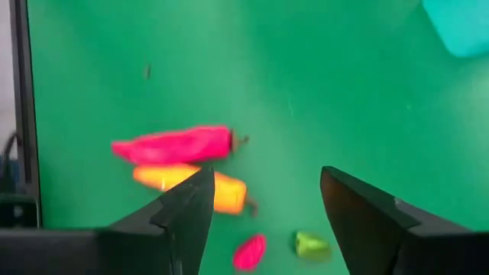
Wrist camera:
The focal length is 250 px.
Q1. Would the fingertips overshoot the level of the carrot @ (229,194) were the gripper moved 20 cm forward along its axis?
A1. Yep

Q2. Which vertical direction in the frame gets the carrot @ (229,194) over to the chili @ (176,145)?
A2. Up

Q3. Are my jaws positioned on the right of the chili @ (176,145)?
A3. Yep

